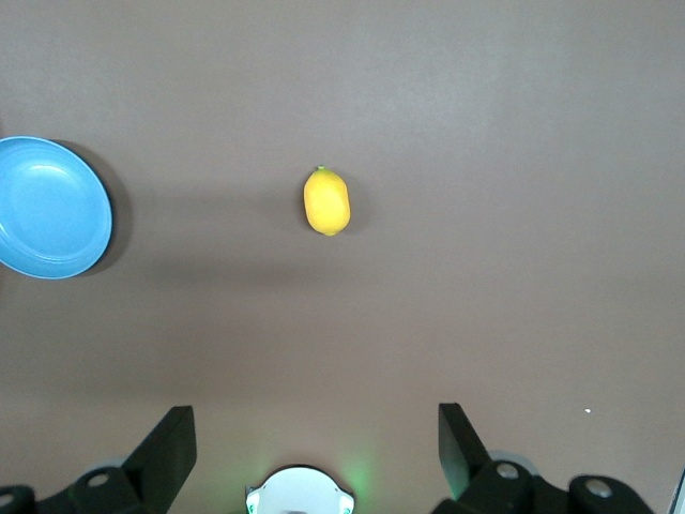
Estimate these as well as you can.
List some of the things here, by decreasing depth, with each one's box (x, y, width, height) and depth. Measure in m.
blue plate: [0, 136, 112, 143]; 0.581 m
yellow lemon: [304, 166, 46, 70]; 0.531 m

